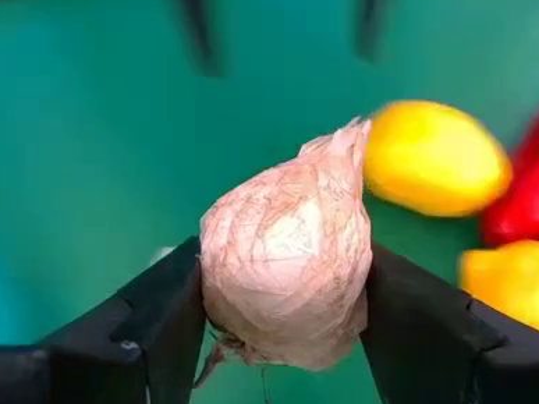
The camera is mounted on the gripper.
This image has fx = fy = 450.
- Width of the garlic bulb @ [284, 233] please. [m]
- Around 0.034m across.
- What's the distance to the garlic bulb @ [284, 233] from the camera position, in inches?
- Maybe 3.4in.
